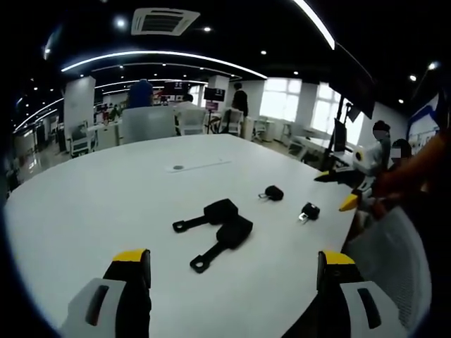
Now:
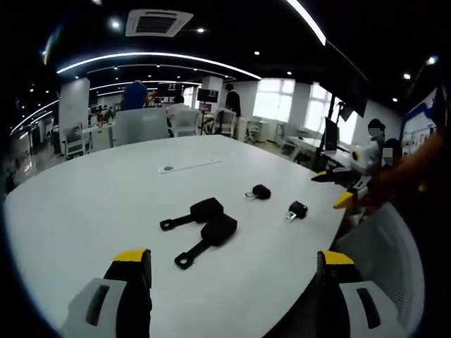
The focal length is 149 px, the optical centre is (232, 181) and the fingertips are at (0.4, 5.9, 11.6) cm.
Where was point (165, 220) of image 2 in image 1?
[178, 221]
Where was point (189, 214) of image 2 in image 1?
[203, 215]
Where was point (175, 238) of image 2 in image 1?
[189, 240]
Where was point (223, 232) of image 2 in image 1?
[239, 234]
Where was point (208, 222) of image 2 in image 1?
[224, 224]
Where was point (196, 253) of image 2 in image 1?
[212, 256]
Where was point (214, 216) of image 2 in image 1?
[229, 218]
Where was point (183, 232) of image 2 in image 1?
[197, 234]
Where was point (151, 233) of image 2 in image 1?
[162, 235]
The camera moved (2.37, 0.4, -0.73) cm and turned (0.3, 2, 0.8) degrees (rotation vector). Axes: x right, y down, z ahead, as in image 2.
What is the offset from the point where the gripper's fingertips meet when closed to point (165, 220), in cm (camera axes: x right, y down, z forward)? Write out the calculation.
Same point in image 1: (178, 221)
Lens distortion: small
Without the rotation = (178, 221) rotated by (-0.3, -2, -0.8) degrees = (173, 223)
Shift in x = 173 - 165 = 8 px, too small to triangulate
Depth ~ 32.3 cm
Right of the camera ~ -16.2 cm
Down from the camera ~ 9.3 cm
Offset = (right, down, depth) - fingertips = (-16.2, 9.3, 32.3) - (0.4, 5.9, 11.6) = (-16.6, 3.4, 20.7) cm
Between the fingers? no
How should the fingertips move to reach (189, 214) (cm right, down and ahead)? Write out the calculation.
Same point in image 1: (203, 215)
Lens distortion: small
Without the rotation = (203, 215) rotated by (-0.3, -2, -0.8) degrees = (198, 217)
Shift in x = 198 - 189 = 9 px, too small to triangulate
Depth ~ 34.4 cm
Right of the camera ~ -10.3 cm
Down from the camera ~ 8.1 cm
Offset = (right, down, depth) - fingertips = (-10.3, 8.1, 34.4) - (0.4, 5.9, 11.6) = (-10.7, 2.2, 22.8) cm
Between the fingers? no
